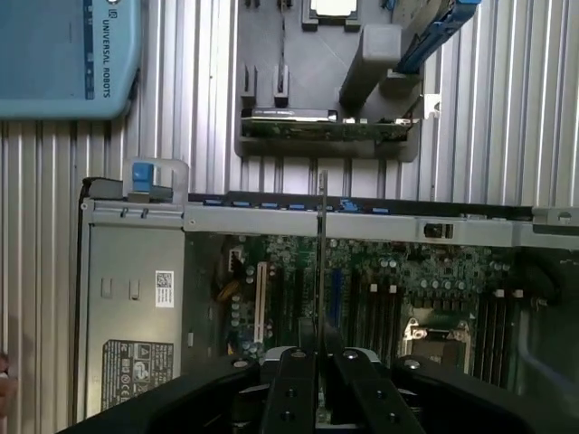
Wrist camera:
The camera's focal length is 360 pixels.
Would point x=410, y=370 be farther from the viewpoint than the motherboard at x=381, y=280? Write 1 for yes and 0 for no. 0
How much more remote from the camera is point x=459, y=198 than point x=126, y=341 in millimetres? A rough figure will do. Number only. 161
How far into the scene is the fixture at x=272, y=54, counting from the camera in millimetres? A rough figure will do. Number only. 395
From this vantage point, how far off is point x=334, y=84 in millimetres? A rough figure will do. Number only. 397
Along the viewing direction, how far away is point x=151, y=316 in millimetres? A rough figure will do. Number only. 248
